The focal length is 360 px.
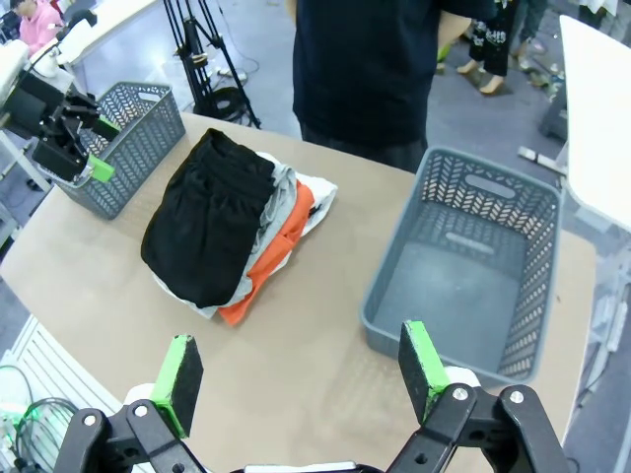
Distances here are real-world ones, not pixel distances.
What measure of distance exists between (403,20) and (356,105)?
234 millimetres

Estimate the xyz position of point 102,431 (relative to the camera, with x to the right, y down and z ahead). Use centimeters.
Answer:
(-6.0, 5.2, 7.8)

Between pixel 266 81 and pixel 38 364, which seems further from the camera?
pixel 266 81

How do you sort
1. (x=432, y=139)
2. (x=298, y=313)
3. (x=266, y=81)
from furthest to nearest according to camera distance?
1. (x=266, y=81)
2. (x=432, y=139)
3. (x=298, y=313)

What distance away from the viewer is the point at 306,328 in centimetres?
52.1

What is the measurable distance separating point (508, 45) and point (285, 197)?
2.252 meters

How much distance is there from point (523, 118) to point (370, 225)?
6.589 feet

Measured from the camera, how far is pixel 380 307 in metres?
0.521

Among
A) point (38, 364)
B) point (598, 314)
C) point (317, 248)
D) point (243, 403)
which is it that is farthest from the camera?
point (598, 314)

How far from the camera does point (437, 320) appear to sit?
503 mm

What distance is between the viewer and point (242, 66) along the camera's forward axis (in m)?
2.431

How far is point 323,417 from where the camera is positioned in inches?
17.87

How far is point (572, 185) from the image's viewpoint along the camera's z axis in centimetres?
61.5

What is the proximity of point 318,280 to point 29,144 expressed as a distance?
329.7cm

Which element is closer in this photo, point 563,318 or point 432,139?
point 563,318

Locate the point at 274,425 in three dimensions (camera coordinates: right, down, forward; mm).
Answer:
(-57, 248, 454)

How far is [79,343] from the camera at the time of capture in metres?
0.535

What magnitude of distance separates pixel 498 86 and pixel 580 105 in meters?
1.590

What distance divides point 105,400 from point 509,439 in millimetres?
779

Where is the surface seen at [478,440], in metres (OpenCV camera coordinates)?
(0.049, 0.059, 0.090)

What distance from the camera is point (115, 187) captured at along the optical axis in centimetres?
63.9

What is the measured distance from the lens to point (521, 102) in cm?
204.3

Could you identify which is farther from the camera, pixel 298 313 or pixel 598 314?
pixel 598 314
